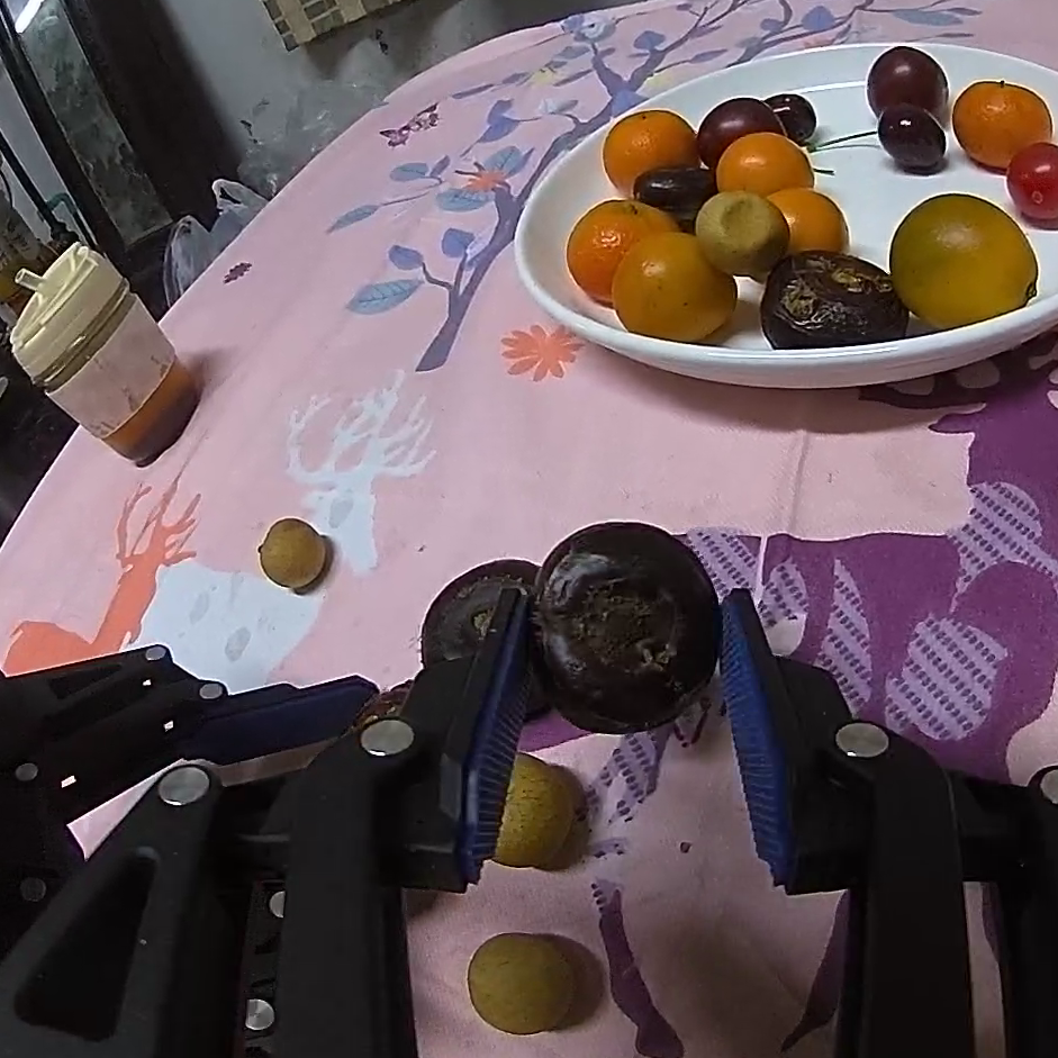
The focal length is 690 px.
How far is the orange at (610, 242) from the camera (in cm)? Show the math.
Actual size ≈ 3.7 cm
Edges: (575, 280), (646, 204)
Size in pixels = √((646 − 575)² + (280 − 204)²) = 104 px
Depth = focal length × actual size ÷ size in pixels = 690 × 3.7 ÷ 104 = 24.5 cm
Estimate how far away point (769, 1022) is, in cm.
9.8
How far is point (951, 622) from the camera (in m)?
0.144
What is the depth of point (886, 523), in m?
0.167
